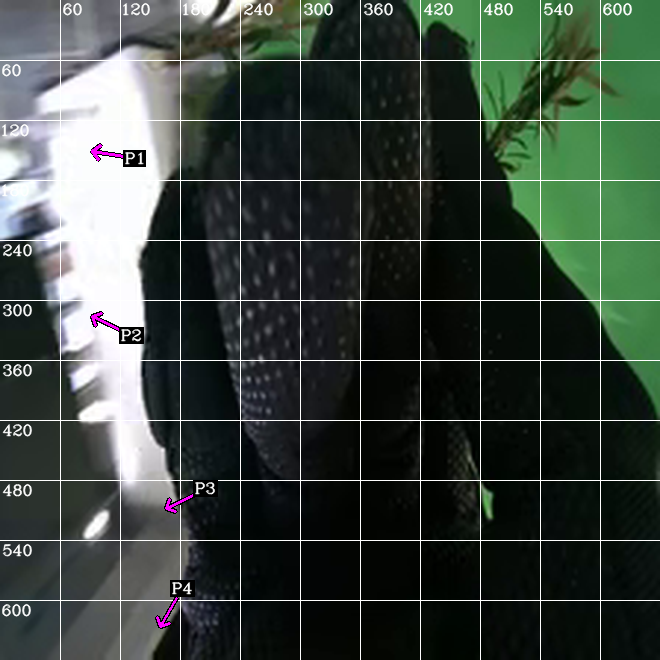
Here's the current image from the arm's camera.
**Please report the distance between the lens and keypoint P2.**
3.08 m from the camera.

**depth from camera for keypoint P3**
3.31 m from the camera.

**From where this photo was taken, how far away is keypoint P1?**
About 2.74 m from the camera.

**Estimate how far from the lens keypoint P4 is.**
I'd estimate 2.65 m.

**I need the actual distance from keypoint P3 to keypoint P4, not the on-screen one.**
roughly 0.79 m

